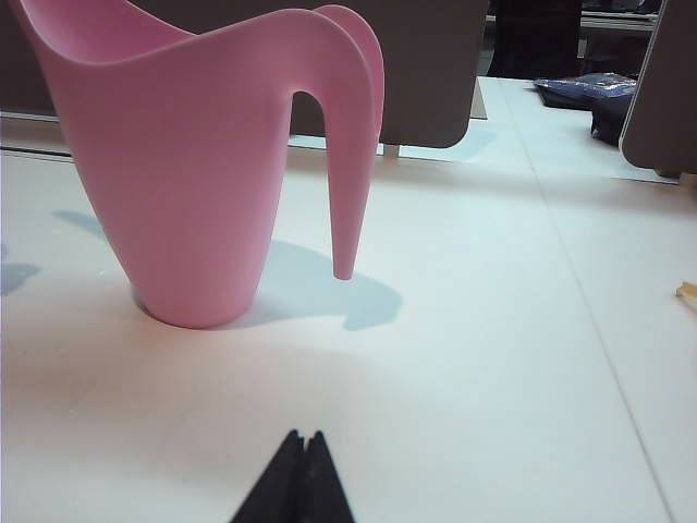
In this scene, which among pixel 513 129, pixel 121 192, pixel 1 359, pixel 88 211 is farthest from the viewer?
pixel 513 129

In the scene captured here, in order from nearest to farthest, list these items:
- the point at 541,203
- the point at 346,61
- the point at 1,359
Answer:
1. the point at 346,61
2. the point at 1,359
3. the point at 541,203

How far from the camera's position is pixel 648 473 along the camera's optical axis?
0.273 meters

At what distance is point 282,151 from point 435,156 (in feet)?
1.507

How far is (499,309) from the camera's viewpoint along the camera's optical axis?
400 millimetres

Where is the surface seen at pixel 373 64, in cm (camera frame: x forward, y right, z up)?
(28.1, 1.0, 11.0)

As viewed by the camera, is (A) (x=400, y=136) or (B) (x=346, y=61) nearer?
(B) (x=346, y=61)

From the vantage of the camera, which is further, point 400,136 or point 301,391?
point 400,136

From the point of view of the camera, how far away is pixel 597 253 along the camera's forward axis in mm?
493

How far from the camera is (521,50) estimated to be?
8.776ft

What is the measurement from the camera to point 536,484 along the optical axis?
0.867 ft

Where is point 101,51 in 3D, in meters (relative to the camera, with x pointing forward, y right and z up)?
(0.317, -0.161, 0.133)

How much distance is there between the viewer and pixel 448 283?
431 millimetres

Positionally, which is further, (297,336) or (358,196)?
(297,336)

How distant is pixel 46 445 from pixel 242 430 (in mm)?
105

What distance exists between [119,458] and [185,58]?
21.0 cm

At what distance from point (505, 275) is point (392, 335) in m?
0.141

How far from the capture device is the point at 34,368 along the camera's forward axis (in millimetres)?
320

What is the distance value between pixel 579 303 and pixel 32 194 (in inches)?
22.36

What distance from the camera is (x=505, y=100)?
3.505 ft

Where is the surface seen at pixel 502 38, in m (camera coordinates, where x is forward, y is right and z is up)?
(2.665, 0.791, 1.184)

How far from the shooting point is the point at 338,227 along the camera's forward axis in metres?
0.313

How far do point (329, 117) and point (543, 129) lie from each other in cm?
72.2
